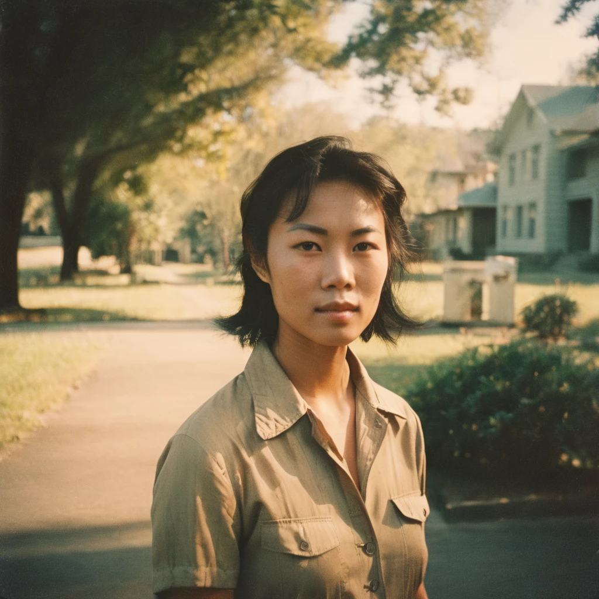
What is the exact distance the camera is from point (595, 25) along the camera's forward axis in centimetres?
313

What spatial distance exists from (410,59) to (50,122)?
1881 millimetres

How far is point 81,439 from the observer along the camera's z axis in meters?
3.00

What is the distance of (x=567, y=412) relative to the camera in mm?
3232

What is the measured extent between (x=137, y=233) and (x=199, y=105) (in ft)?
2.60

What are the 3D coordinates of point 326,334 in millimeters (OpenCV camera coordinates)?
(57, 76, 1309)

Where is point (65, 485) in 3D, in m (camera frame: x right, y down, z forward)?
(-1.06, 0.85, 2.79)

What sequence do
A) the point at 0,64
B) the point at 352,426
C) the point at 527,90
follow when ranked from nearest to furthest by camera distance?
the point at 352,426 → the point at 0,64 → the point at 527,90

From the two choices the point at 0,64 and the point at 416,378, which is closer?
the point at 0,64

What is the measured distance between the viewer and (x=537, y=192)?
3.61 m

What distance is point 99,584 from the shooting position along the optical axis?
2.46 metres

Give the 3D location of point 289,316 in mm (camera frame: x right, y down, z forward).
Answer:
(-22, 36, 1332)

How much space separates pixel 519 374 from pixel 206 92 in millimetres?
2264

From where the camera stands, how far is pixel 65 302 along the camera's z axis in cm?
338

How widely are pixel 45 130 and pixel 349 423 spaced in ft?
7.49

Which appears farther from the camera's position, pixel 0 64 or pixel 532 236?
pixel 532 236

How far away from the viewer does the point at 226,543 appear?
117cm

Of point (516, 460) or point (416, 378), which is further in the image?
point (416, 378)

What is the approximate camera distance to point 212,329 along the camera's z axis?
348 cm

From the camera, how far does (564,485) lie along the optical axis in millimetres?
3230

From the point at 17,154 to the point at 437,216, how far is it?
7.46ft

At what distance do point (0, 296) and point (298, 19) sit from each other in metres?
2.02

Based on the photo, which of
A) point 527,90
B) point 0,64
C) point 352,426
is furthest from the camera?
point 527,90
